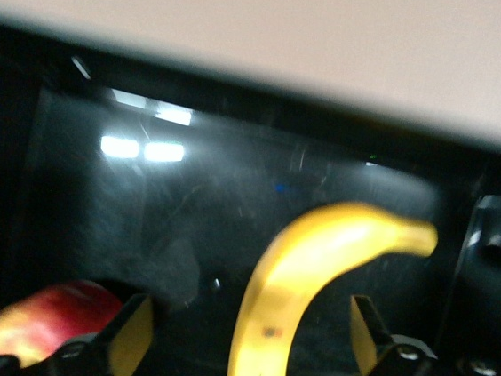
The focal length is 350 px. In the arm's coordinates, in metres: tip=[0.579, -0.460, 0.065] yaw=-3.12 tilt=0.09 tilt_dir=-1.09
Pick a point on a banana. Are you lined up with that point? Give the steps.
Banana: pixel (297, 280)
Going straight down, the gripper lands at: (256, 297)
Gap right in the picture ≈ 0.022 m
Gap up in the picture ≈ 0.010 m
Picture right, in the arm's axes = (cos(yaw), sin(yaw)) = (cos(-3.12), sin(-3.12)) = (-1.000, -0.022)
Picture up, in the arm's axes = (-sin(yaw), cos(yaw)) = (0.022, -1.000)
Move = gap right · picture right + gap up · picture up = 0.022 · (-1.000, -0.022) + 0.010 · (0.022, -1.000) = (-0.022, -0.010) m
New position = tip + move = (0.579, -0.460) + (-0.022, -0.010) = (0.557, -0.470) m
Length of the move = √((-0.022)² + (-0.010)²) = 0.024 m
Lined up (within 0.02 m)? 0.024 ≥ 0.02, so no
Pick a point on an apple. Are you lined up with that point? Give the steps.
Apple: pixel (47, 320)
Going straight down, the gripper lands at: (256, 297)
Gap right in the picture ≈ -0.109 m
Gap up in the picture ≈ -0.007 m
Picture right, in the arm's axes = (cos(yaw), sin(yaw)) = (cos(-3.12), sin(-3.12)) = (-1.000, -0.022)
Picture up, in the arm's axes = (-sin(yaw), cos(yaw)) = (0.022, -1.000)
Move = gap right · picture right + gap up · picture up = -0.109 · (-1.000, -0.022) + (-0.007) · (0.022, -1.000) = (0.109, 0.009) m
New position = tip + move = (0.579, -0.460) + (0.109, 0.009) = (0.688, -0.451) m
Length of the move = √(0.109² + 0.009²) = 0.109 m
Lined up (within 0.02 m)? 0.109 ≥ 0.02, so no
